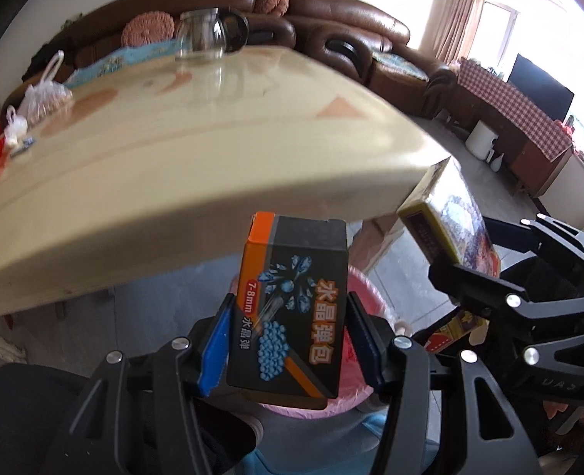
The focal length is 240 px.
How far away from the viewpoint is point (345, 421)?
1.492 ft

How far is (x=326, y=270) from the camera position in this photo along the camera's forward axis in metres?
0.108

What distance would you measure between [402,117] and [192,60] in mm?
508

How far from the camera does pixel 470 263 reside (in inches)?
4.18

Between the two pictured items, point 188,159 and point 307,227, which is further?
point 188,159

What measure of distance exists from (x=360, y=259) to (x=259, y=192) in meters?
0.391

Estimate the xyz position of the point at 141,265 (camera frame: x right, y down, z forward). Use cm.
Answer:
(-14.3, 2.6, 19.1)

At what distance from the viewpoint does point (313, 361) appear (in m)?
0.094

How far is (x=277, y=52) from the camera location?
2.087ft

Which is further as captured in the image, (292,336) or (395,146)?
(395,146)

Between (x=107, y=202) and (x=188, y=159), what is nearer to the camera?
(x=107, y=202)

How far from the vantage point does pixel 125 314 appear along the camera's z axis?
1.721ft

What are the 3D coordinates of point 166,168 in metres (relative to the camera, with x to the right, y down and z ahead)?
(-0.129, -0.071, 0.212)

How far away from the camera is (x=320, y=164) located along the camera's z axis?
0.246 m

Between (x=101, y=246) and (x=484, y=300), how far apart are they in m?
0.270

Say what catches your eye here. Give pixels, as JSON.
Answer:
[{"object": "pink bag", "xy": [364, 297]}]

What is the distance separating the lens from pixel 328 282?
0.348ft

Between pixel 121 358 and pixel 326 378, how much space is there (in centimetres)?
8.5
